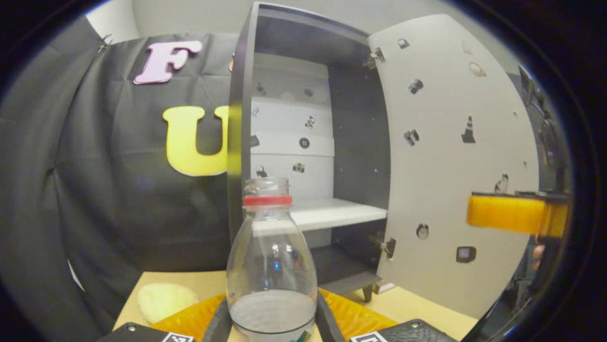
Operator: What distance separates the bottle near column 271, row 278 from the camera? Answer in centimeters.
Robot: roughly 9.1 centimeters
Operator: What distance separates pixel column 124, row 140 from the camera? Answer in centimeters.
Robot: roughly 51.7 centimeters
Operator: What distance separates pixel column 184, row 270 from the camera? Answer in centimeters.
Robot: roughly 59.4 centimeters
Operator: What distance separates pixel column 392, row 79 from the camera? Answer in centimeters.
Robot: roughly 45.1 centimeters
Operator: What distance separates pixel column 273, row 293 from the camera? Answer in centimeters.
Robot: roughly 8.8 centimeters
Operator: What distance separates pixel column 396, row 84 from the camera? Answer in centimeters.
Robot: roughly 44.5 centimeters
